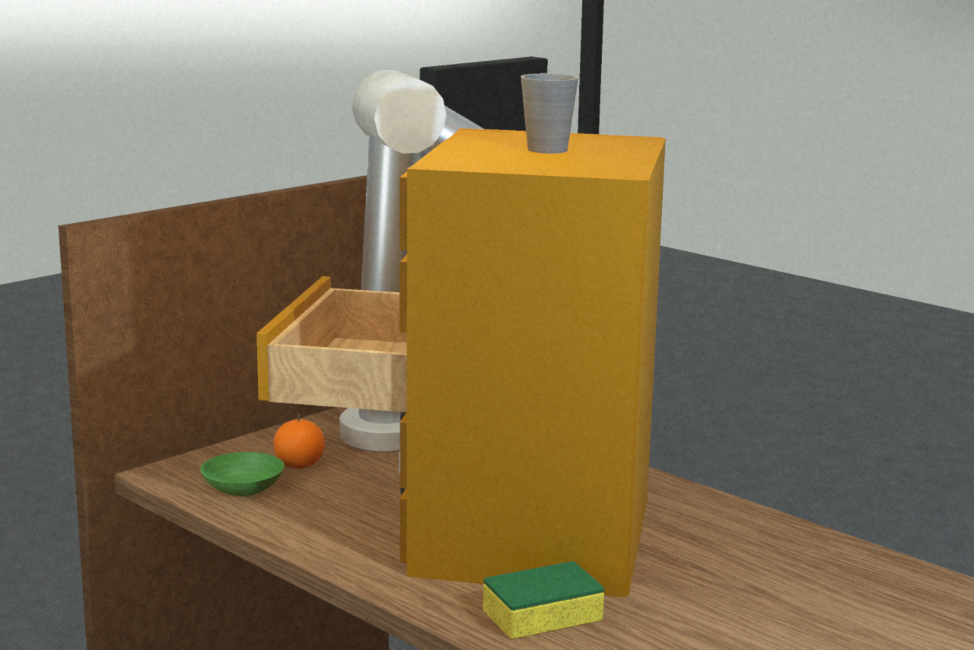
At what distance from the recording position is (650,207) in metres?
1.622

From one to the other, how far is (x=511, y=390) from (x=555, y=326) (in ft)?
0.298

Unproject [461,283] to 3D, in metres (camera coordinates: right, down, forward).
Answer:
(-0.028, -0.045, 1.618)

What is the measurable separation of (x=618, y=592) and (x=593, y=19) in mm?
3474

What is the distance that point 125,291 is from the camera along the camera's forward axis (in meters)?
2.047

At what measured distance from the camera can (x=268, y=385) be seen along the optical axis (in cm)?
171.1

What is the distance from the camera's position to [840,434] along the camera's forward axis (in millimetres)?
4728

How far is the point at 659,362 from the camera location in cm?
541.5

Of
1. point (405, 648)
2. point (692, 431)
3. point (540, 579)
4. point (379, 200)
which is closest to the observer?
point (540, 579)

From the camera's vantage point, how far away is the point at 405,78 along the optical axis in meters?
1.985

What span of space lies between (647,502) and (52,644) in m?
1.899

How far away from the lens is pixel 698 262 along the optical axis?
6883 millimetres

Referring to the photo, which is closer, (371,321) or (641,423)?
(641,423)

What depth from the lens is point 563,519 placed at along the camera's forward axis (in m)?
1.675

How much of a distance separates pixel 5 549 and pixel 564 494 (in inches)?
100.69

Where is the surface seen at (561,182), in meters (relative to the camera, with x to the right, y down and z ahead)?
(0.080, -0.152, 1.567)

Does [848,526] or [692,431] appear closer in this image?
[848,526]
